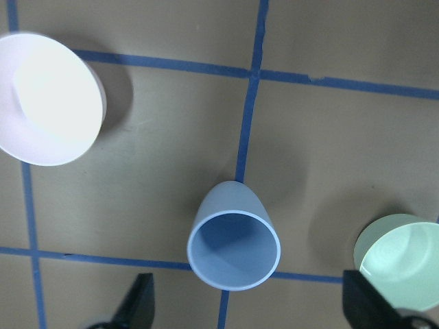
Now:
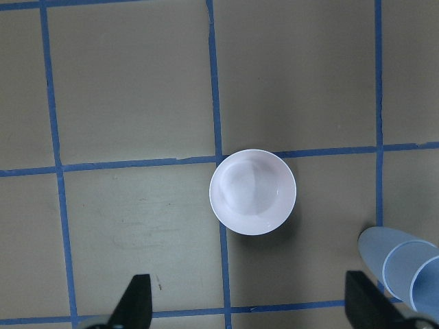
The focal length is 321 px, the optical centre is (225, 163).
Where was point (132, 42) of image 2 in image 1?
out of view
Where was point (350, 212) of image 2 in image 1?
[201, 157]
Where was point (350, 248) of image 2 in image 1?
[198, 202]
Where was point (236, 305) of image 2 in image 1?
[45, 248]
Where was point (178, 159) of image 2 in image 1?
out of view
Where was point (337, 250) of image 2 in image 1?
[179, 202]
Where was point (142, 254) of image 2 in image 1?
out of view
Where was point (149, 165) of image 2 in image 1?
out of view
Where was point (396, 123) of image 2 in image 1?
[284, 38]
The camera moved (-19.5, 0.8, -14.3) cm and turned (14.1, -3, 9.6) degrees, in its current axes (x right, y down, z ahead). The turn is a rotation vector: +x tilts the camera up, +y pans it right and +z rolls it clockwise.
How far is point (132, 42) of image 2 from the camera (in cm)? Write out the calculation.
Match in image 1: out of view, so can't triangulate
Depth by eye: about 46.2 cm
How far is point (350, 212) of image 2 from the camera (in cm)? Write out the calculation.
Match in image 1: (201, 157)
Lens distortion: small
With the camera's turn undone = (201, 157) rotated by (-14.1, 3, -9.6) degrees = (223, 240)
Disparity in x = 223 - 350 = -127 px
Pixels from centre = 223 - 225 = -2 px
Depth = (focal length * move right - pixels from centre * move ahead) / disparity = (321 * (-19.5) - (-2) * (-14.3)) / (-127) = (-6259.5 - 28.6) / (-127) = -6288.1 / (-127) = 49.5 cm
